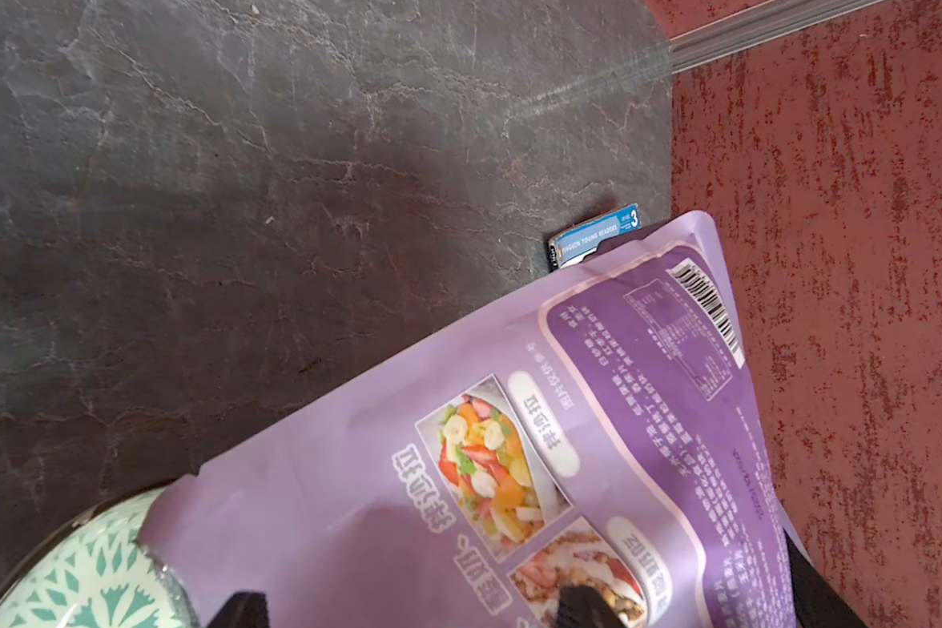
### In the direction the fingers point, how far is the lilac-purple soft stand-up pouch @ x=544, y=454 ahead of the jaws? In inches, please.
Still 2.2 in.

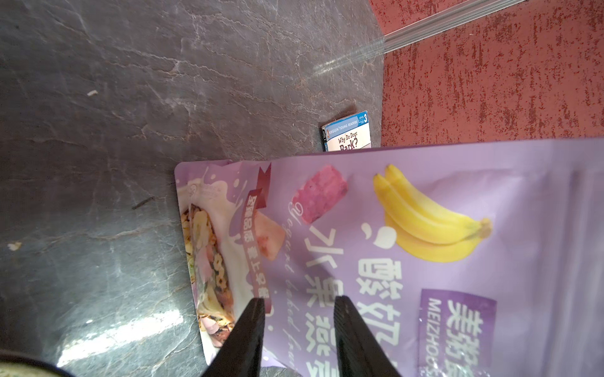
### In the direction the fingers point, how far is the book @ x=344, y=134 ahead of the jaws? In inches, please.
Still 12.6 in.

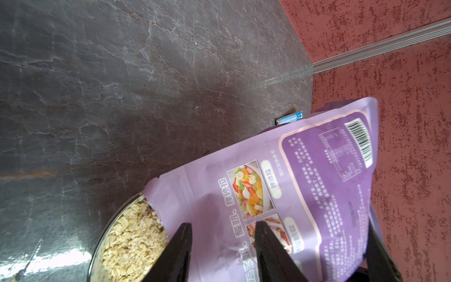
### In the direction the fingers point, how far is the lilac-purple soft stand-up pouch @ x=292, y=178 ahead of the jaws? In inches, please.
Still 1.6 in.

